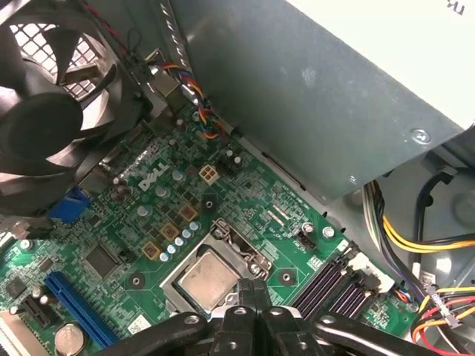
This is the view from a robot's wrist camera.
Prompt: Grasp planning: width of the cpu at (208, 279)?
Response: 3 centimetres.

Prompt: How far apart, point to point, are the grey metal power-supply box at (326, 97) and the green printed motherboard at (185, 216)?
Response: 13 centimetres.

Prompt: In terms of distance to the camera, which is greater: the black bladed fan at (53, 103) or the cpu at (208, 279)?
Response: The cpu.

Prompt: How much distance separates the camera from the grey metal power-supply box at (326, 97)?
Response: 11 centimetres.

Prompt: how far the cpu at (208, 279) from the black bladed fan at (53, 103)
Response: 14 centimetres.

